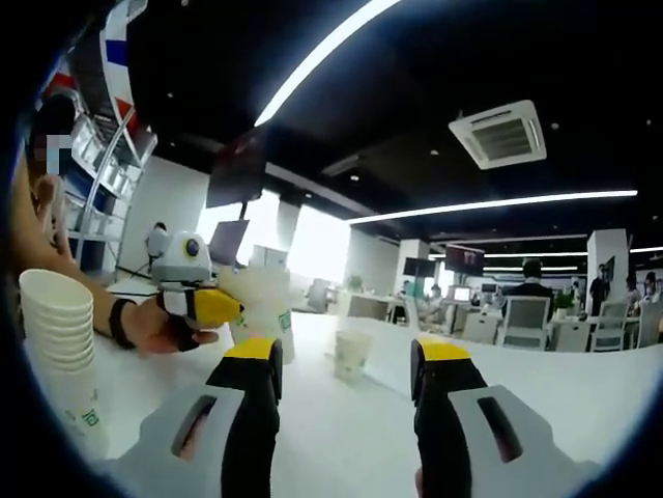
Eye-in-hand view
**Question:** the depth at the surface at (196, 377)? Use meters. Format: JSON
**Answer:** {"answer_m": 0.206}

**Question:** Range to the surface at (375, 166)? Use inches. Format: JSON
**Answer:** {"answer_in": 145.0}

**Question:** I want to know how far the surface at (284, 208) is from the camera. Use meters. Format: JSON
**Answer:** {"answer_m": 5.243}

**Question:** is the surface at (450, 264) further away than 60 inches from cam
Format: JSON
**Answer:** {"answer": true}

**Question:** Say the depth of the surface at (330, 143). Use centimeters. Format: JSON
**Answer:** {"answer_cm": 328.7}

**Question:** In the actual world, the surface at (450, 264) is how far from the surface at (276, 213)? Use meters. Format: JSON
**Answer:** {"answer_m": 3.937}

